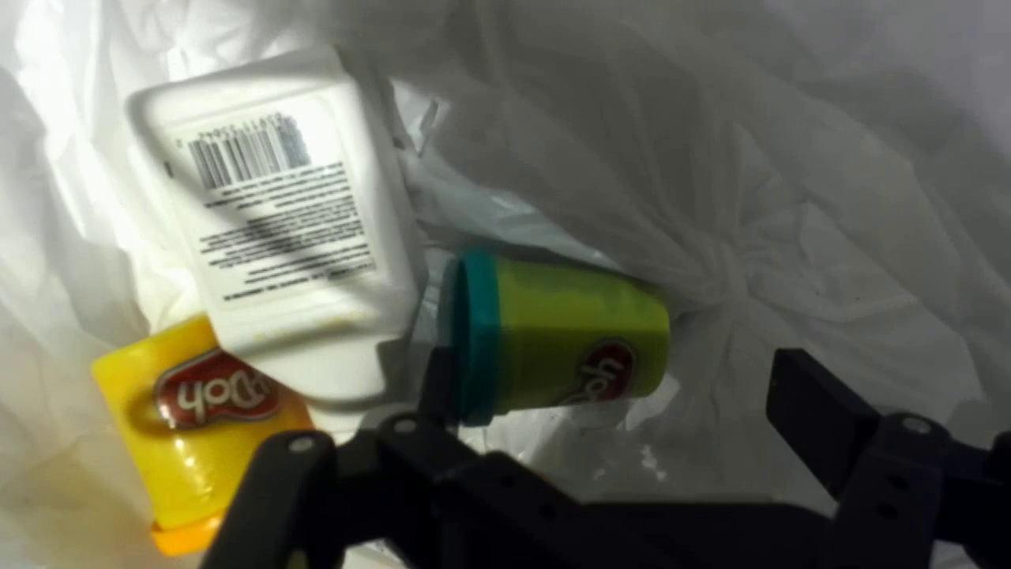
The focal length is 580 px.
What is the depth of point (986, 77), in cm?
14.9
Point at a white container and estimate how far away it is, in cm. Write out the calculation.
Pixel: (264, 141)
Edge pixels: (233, 69), (374, 406)
Apparent span = √((374 − 233)² + (406 − 69)²) = 365 px
True span ≈ 9.2 cm
Distance = focal length × true span / apparent span = 580 × 9.2 / 365 = 14.6 cm
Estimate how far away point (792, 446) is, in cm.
14.6
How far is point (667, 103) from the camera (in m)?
0.167
